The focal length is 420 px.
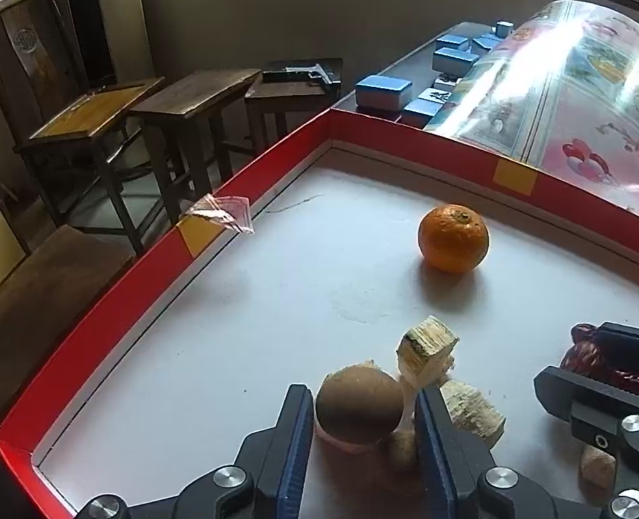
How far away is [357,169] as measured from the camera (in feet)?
0.85

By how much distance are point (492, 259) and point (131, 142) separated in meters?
1.31

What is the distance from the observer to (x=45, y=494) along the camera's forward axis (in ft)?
0.37

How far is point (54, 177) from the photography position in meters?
1.33

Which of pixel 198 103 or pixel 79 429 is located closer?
pixel 79 429

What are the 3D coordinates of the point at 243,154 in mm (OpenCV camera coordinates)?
(-285, -395, 1529)

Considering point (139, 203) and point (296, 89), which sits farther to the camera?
point (139, 203)

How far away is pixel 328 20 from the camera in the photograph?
1.31 m

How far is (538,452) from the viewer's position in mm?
130

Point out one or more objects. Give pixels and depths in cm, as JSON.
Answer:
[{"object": "red tray", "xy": [94, 318], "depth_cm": 15.3}, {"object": "kiwi", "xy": [359, 405], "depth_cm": 10.8}]

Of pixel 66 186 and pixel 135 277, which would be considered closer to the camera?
pixel 135 277

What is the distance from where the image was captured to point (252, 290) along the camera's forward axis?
7.61 inches

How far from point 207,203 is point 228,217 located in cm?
1.3

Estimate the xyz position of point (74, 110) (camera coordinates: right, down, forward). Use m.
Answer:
(-0.865, -0.537, 1.238)

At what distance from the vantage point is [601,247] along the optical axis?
0.21 metres

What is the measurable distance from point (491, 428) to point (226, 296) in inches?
5.01

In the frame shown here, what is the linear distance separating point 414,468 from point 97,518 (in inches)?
3.62

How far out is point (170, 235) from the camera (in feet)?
0.60
